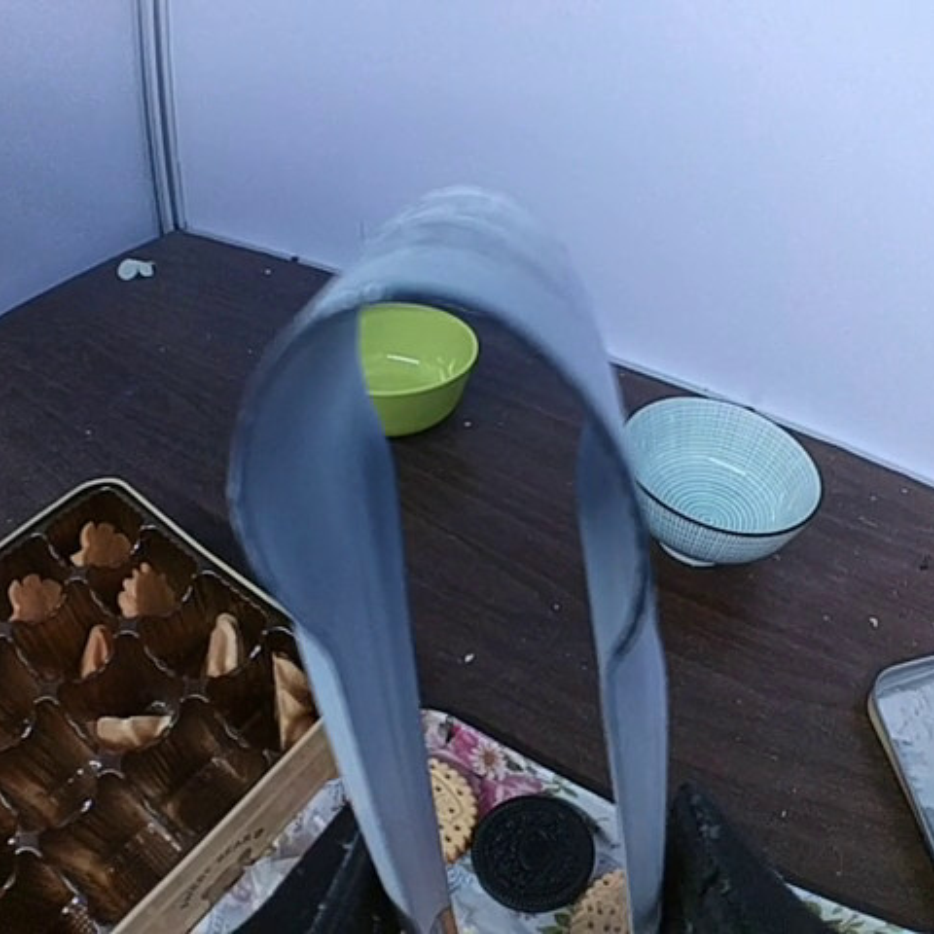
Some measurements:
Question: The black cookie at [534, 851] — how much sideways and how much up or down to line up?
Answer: 0.3 centimetres to the right / 13.0 centimetres down

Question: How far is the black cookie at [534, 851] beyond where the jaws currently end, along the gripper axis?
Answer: 7.7 centimetres

